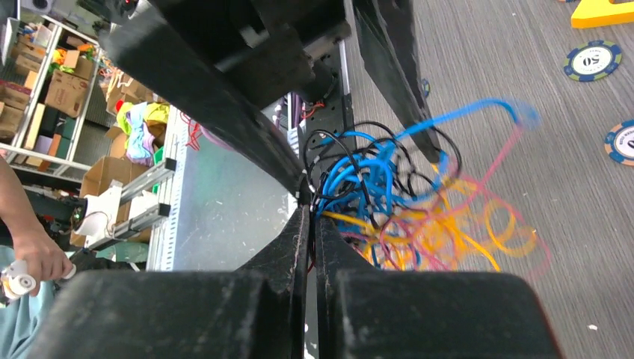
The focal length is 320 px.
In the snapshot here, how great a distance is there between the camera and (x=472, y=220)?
323 millimetres

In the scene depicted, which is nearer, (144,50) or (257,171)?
(144,50)

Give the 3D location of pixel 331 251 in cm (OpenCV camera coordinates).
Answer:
(0.4, 2.1, 9.4)

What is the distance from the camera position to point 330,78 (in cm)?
48.6

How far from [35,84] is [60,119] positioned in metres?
0.356

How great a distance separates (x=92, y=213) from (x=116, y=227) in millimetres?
68

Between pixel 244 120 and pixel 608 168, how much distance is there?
0.992 ft

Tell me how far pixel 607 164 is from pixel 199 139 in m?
0.701

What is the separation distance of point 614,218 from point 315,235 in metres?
0.277

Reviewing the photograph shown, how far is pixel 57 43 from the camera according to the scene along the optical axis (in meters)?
3.312

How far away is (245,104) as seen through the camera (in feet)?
0.433

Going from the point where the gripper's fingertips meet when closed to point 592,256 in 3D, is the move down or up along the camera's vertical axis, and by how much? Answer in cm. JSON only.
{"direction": "down", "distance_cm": 4.4}

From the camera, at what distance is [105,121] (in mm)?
3480

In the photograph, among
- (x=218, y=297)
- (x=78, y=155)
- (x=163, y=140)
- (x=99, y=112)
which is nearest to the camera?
(x=218, y=297)

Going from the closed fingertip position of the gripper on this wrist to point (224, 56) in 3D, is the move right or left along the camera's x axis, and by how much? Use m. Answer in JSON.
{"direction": "left", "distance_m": 0.037}

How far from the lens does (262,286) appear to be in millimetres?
39

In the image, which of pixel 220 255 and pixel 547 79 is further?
pixel 220 255

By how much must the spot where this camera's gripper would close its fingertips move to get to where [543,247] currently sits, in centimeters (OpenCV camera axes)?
(19.9, 4.2, 12.9)

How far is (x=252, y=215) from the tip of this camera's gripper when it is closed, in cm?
41.1

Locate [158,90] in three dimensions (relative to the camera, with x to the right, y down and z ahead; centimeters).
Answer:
(-5.6, -3.1, 11.2)

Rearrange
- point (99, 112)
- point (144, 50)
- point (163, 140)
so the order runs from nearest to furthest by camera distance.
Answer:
point (144, 50), point (163, 140), point (99, 112)

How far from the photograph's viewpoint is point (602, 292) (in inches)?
9.77

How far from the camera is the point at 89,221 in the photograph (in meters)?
0.843

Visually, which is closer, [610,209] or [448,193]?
[610,209]

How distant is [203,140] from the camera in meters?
0.728

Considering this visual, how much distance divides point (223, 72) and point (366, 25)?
0.065 metres

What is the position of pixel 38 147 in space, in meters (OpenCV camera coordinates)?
(-2.579, -0.302, 2.943)
